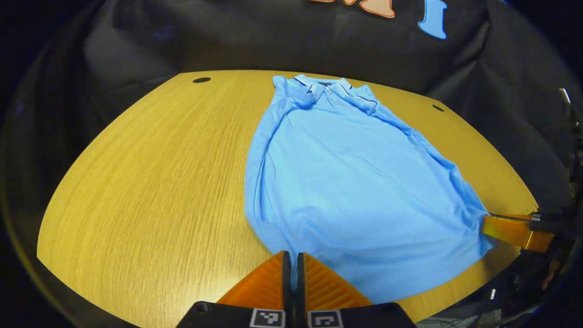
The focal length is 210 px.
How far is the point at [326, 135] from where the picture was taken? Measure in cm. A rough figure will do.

~31 cm

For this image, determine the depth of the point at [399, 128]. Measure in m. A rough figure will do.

~0.36 m

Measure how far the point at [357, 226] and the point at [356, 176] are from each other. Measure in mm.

~78 mm

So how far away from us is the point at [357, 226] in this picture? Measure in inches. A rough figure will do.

~7 in

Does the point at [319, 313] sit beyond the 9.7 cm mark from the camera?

No

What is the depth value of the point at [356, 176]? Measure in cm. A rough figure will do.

~24 cm

